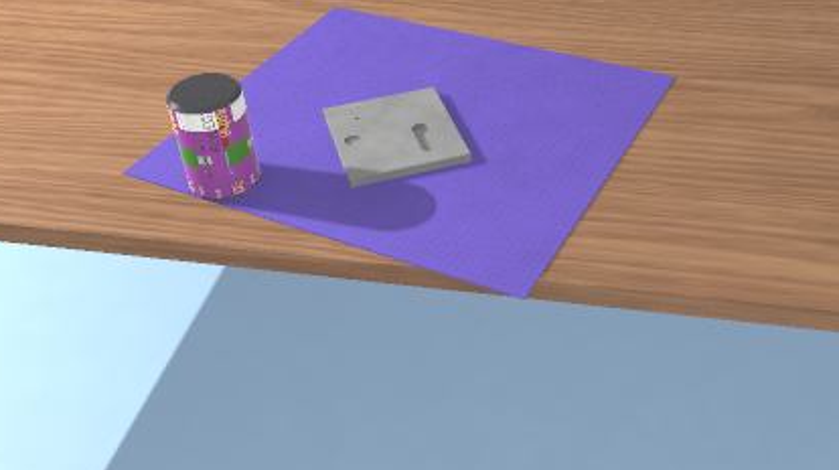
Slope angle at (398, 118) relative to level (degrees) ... 0
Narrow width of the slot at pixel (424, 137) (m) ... 0.019
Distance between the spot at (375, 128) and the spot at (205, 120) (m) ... 0.203
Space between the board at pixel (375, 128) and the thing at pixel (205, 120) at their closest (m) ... 0.085
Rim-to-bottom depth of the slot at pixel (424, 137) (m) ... 0.007
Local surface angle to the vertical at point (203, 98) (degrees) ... 88
